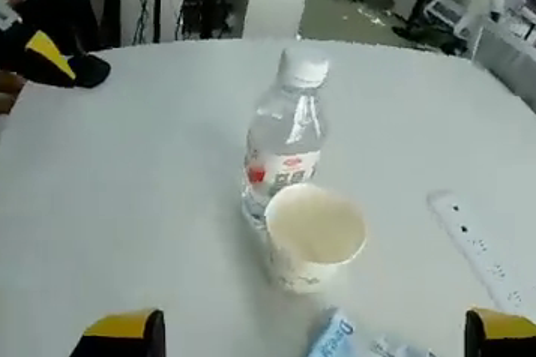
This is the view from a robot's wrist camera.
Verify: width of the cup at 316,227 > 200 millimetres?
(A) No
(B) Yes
A
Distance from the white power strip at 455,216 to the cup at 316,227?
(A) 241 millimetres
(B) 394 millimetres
A
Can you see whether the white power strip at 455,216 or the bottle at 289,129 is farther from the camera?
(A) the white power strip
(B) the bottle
A
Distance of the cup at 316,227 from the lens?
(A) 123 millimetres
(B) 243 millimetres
B
